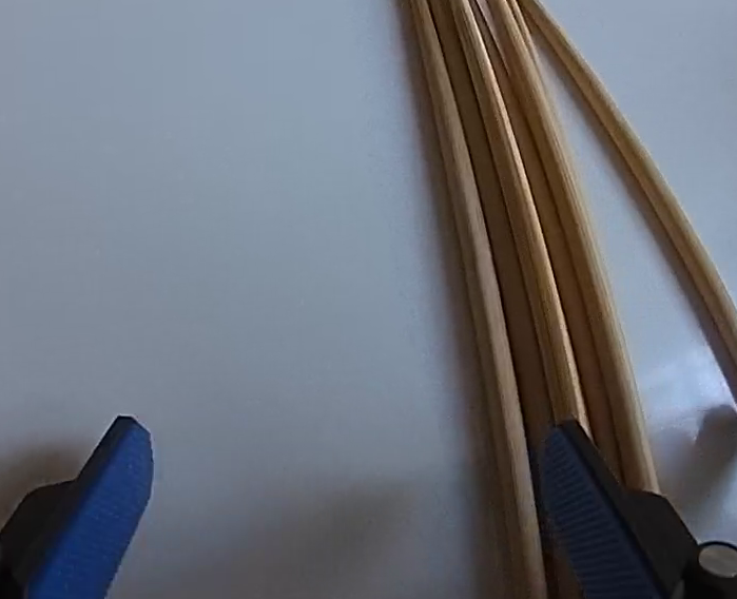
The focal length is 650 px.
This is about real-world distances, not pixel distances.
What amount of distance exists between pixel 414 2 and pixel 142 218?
0.346 feet

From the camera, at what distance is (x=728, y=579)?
0.071m

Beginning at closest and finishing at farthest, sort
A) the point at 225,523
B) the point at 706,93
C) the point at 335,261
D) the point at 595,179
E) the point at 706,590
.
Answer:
1. the point at 706,590
2. the point at 225,523
3. the point at 335,261
4. the point at 595,179
5. the point at 706,93

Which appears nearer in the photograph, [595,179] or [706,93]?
[595,179]

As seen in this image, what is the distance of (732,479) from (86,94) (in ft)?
0.662

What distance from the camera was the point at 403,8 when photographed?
0.184 metres

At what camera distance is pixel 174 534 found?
0.125 m

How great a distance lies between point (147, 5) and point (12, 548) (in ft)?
0.508

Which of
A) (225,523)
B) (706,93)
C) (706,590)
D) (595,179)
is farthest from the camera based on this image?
(706,93)

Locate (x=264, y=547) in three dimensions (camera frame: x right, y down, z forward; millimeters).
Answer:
(-21, 52, 127)

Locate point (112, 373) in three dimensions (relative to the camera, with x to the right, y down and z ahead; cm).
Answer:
(-5.6, 1.7, 13.4)

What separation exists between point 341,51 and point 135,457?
123 millimetres

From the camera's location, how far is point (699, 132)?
0.613 ft

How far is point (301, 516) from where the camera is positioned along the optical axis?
0.130 meters

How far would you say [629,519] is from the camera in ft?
0.285

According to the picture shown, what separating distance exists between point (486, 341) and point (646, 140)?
0.290ft

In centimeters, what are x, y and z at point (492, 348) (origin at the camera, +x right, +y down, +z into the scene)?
(2.8, 1.1, 14.6)

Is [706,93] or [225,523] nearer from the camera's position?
[225,523]

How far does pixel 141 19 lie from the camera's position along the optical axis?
0.168m

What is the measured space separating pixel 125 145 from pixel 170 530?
0.095 metres

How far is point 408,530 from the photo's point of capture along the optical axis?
0.435ft

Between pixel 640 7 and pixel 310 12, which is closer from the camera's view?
pixel 310 12

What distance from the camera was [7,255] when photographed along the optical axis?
0.138m
